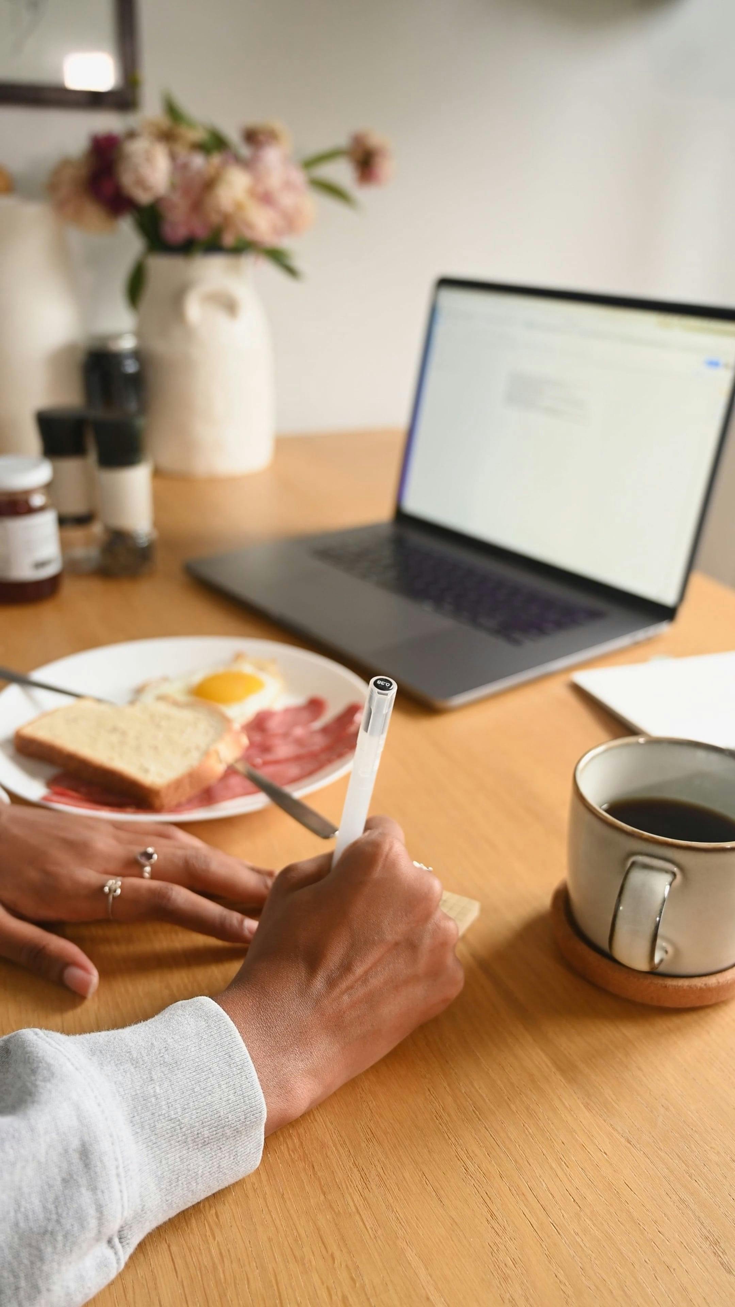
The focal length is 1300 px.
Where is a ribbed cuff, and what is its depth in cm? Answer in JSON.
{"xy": [177, 1110], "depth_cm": 52.1}
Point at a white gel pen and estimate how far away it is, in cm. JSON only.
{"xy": [365, 761], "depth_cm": 55.9}
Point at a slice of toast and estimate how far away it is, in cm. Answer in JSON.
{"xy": [137, 746], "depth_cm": 73.8}
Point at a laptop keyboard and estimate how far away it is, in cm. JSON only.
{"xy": [458, 588], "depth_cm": 94.6}
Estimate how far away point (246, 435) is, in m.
1.251
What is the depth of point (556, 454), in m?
0.955
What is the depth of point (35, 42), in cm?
117.6
